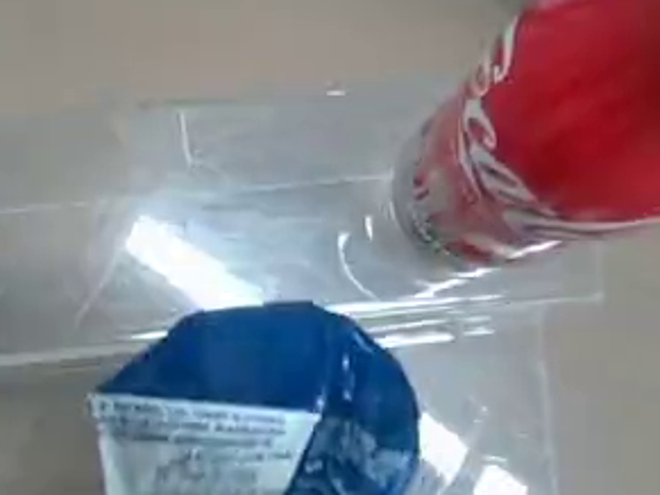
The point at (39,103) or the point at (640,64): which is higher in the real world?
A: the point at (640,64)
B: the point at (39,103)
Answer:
A
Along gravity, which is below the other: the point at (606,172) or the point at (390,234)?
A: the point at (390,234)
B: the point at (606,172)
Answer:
A
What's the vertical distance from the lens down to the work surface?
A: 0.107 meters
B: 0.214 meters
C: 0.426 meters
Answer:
C
